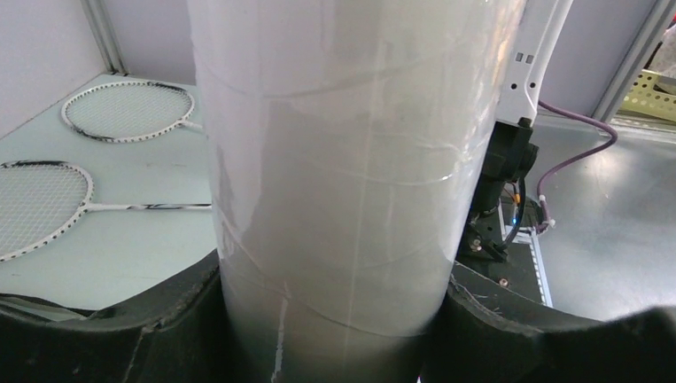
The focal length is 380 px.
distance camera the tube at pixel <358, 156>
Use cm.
5.9 cm
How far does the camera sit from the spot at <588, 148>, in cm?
66.4 cm
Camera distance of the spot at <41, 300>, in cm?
40.3 cm
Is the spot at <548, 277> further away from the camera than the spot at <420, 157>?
yes
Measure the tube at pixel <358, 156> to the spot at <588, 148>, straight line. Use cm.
75.0 cm
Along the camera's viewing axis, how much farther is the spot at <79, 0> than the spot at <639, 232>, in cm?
23.3 cm
